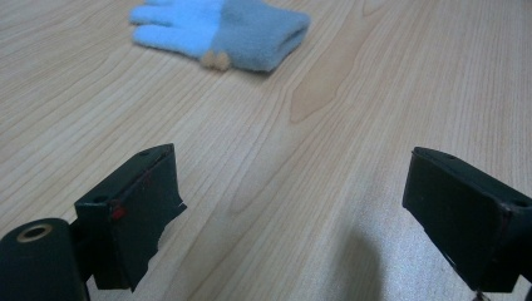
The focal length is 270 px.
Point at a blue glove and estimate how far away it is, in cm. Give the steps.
Location: (242, 34)
Endpoints: (133, 35), (304, 35)
Size in pixels = 304 - 133 = 171 px
Real size ≈ 11.5 cm
Depth = focal length × real size / size in pixels = 270 × 11.5 / 171 = 18.2 cm
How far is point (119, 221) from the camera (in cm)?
6.3
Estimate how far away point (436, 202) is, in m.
0.079
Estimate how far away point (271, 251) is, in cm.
10.7
